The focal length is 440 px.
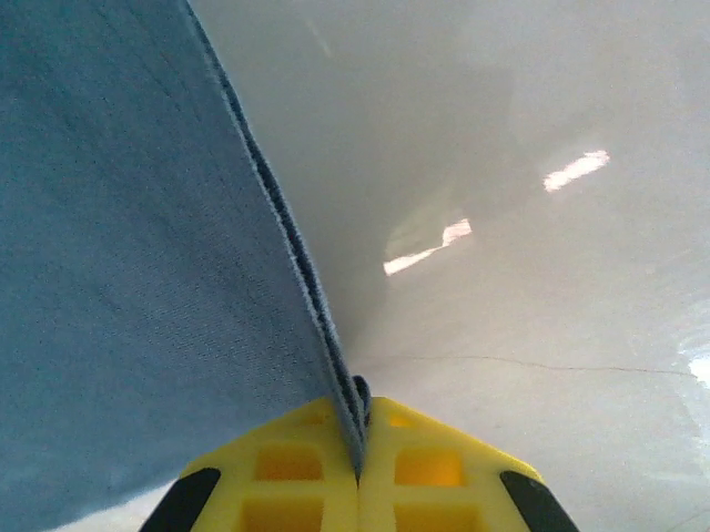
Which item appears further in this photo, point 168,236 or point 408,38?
point 168,236

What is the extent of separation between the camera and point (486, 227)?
105 millimetres

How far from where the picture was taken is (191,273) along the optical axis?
112 mm

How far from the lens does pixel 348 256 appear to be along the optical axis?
112 mm

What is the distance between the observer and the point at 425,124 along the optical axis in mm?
92

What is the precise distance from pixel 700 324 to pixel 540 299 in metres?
0.043

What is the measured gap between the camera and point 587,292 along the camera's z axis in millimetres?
112

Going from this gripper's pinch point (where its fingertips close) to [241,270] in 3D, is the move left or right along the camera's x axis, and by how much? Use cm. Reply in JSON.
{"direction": "left", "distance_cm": 3.0}

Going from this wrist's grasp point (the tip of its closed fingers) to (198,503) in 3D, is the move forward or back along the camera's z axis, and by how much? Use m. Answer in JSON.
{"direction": "back", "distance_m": 0.039}

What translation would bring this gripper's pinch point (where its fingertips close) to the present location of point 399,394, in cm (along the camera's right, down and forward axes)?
(1.4, 0.7, 4.6)

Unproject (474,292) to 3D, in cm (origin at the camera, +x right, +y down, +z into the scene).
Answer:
(3.2, 0.7, 11.5)

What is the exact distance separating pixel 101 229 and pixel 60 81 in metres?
0.034

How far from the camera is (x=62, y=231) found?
0.107 m

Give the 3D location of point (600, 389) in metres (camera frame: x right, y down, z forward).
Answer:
(0.075, 0.038, 0.132)

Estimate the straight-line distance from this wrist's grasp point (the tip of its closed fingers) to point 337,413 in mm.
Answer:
13

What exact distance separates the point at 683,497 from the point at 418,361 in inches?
4.70

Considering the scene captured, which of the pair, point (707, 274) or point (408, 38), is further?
point (707, 274)

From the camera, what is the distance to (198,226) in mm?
105

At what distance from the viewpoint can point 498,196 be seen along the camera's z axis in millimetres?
100

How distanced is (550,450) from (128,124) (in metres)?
0.161

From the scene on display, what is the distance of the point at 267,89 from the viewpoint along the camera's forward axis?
0.297 ft

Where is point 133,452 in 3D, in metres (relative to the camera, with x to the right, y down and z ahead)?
(-0.077, 0.066, 0.152)

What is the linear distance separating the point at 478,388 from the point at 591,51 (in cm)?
9.6

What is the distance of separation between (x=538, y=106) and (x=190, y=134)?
0.073 meters
